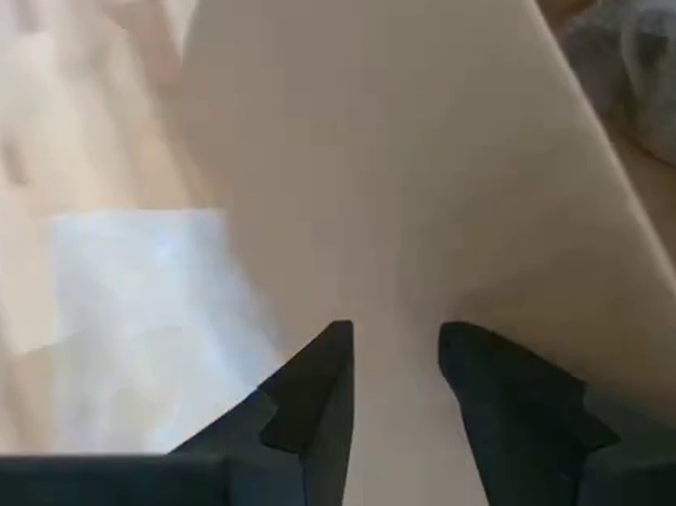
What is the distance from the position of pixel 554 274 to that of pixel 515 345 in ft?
0.046

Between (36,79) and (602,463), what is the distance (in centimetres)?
44.0

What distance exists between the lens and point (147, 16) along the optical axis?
1.277 ft

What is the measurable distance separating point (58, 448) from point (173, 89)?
25.7cm

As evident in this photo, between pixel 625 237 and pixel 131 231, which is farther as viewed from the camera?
pixel 131 231

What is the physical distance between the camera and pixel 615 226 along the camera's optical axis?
0.254 feet

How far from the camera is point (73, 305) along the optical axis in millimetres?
363

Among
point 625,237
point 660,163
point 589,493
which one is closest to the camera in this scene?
point 589,493

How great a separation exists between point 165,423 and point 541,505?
32.4 centimetres

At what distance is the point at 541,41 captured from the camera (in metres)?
0.077

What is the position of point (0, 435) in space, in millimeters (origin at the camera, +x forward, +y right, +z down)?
(353, -223, 122)

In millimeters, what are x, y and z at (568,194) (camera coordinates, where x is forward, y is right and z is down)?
(82, 37, -9)

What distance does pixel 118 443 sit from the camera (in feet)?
1.142

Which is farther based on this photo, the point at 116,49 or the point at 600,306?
the point at 116,49

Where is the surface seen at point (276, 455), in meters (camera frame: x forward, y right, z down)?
(0.054, -0.006, 0.021)

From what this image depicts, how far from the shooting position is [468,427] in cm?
9.4

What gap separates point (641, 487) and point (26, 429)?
1.301 ft

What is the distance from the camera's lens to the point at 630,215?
7.6 cm

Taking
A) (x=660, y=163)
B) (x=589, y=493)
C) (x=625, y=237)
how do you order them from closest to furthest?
(x=589, y=493) < (x=625, y=237) < (x=660, y=163)

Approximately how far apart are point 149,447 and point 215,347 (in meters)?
0.077

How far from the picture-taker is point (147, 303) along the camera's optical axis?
1.181 ft

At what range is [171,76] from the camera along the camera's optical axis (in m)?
0.382

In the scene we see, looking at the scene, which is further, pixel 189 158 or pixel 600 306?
pixel 189 158
